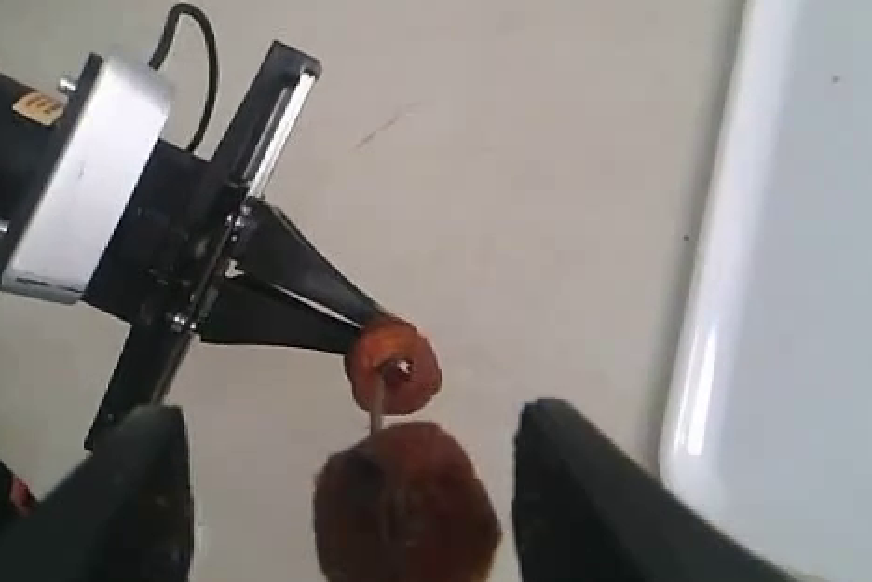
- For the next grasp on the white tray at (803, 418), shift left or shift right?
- Looks like right.
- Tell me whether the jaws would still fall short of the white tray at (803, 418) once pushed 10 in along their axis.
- Nope.
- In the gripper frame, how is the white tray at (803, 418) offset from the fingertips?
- It's 6.7 in to the right, 4.6 in down and 7.6 in forward in the gripper's frame.
